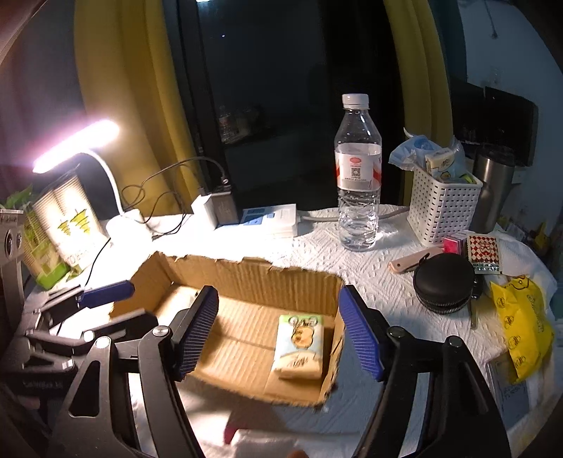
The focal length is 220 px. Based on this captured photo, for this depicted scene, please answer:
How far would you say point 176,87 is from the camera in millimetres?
420

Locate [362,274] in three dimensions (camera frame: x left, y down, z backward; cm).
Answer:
(-11.8, 6.1, -28.3)

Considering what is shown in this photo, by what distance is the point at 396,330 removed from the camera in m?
0.07

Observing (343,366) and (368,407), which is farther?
(343,366)

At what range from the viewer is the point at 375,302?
9.51 inches

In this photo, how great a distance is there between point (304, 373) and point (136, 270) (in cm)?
24.5

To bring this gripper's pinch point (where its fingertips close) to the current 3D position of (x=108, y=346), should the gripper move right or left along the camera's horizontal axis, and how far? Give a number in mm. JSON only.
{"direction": "left", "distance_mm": 69}

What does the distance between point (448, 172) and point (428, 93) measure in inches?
23.69

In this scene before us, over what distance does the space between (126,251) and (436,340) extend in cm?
57.0

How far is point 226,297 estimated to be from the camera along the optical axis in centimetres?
28.1

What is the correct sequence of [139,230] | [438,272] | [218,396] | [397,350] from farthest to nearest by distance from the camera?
1. [139,230]
2. [438,272]
3. [218,396]
4. [397,350]

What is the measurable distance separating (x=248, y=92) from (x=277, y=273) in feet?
2.22

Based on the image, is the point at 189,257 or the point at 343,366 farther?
the point at 189,257

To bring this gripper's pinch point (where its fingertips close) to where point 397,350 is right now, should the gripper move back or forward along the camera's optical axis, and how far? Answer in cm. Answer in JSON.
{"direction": "back", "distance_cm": 6.5}

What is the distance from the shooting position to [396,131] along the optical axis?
0.71 meters

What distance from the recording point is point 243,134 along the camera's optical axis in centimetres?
72.5

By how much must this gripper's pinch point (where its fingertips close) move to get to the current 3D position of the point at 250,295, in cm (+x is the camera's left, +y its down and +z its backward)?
(3.7, 4.5, -13.3)

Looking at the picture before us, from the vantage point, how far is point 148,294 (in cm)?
26.3

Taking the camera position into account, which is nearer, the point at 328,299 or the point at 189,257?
the point at 328,299

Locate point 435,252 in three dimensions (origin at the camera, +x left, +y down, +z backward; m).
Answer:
(-0.237, 0.034, -0.266)

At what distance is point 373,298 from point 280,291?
118 millimetres

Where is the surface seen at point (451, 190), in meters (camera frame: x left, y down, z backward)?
(-0.243, -0.056, -0.231)

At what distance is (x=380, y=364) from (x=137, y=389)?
27.8 cm

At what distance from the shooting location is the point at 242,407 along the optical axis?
161 millimetres

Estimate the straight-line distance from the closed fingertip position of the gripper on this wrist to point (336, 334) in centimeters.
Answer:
9.3

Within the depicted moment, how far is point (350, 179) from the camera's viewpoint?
0.26 metres

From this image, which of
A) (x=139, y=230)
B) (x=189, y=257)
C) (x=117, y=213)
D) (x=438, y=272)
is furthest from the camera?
(x=117, y=213)
